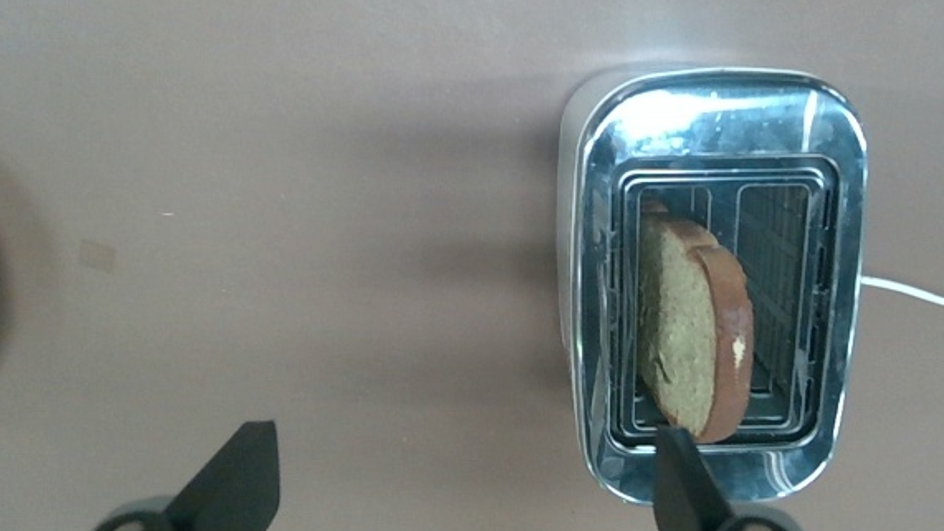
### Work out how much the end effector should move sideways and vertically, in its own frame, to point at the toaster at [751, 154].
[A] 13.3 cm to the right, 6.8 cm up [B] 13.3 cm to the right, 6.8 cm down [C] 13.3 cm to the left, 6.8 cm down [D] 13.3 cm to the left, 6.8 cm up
[A]

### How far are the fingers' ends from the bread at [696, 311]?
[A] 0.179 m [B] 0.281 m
[A]

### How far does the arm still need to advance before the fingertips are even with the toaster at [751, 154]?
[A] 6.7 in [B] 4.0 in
[A]

